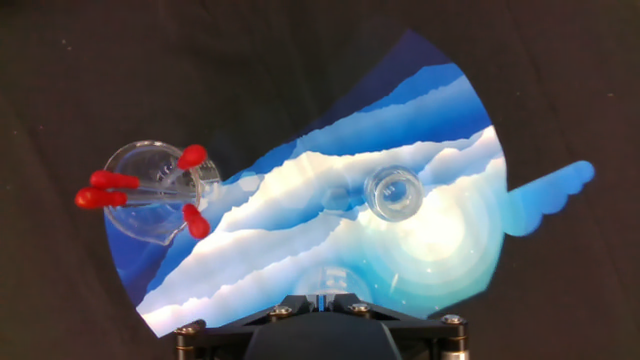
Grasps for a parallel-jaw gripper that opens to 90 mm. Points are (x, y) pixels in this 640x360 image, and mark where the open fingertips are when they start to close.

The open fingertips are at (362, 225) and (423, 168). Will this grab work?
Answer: No

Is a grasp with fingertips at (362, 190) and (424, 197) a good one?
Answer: Yes

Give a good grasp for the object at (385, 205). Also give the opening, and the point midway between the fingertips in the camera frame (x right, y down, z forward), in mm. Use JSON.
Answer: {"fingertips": [[355, 197], [429, 202]], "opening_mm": 60, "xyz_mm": [56, 11, 370]}

